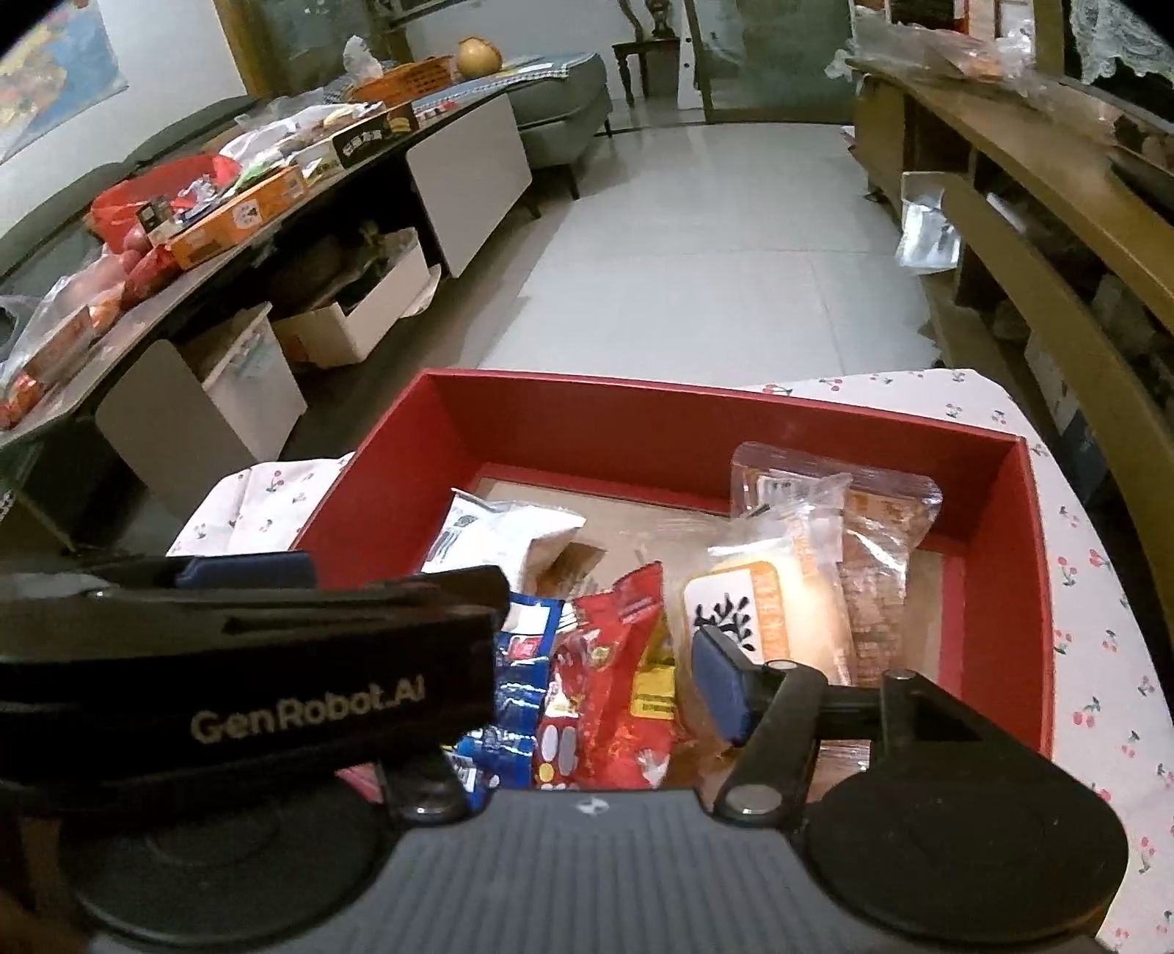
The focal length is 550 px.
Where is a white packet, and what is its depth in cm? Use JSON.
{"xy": [519, 538], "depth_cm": 23.4}
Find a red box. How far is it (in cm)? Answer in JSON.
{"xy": [646, 442], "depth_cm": 24.7}
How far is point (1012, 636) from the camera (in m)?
0.144
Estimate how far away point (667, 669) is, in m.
0.161
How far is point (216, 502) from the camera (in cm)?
32.7
